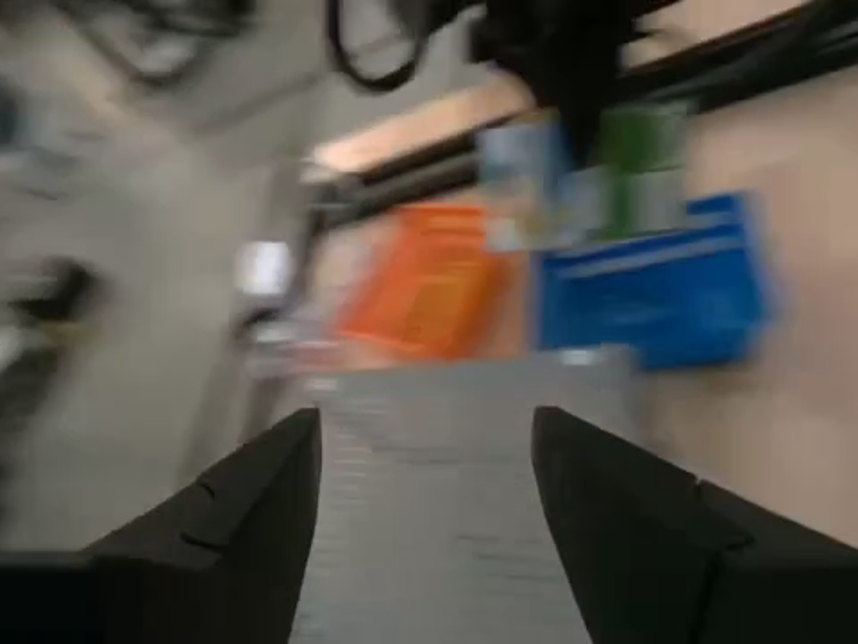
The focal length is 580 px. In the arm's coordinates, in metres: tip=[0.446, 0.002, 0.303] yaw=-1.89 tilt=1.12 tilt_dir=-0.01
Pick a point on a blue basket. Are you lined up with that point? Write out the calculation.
Blue basket: at (660, 294)
Where the gripper would land if it went straight down: below the picture
Offset right in the picture ≈ 0.050 m
Offset up in the picture ≈ 0.246 m
Picture right, in the arm's axes = (cos(yaw), sin(yaw)) = (cos(-1.89), sin(-1.89)) = (-0.314, -0.949)
Picture up, in the arm's axes = (-sin(yaw), cos(yaw)) = (0.949, -0.314)
Move = offset right × picture right + offset up × picture up = 0.050 × (-0.314, -0.949) + 0.246 × (0.949, -0.314) = (0.218, -0.125) m
Target = tip + move = (0.446, 0.002) + (0.218, -0.125) = (0.664, -0.123) m
Distance to move = √(0.218² + (-0.125)²) = 0.251 m
Lined up (within 0.02 m)? 0.251 ≥ 0.02, so no
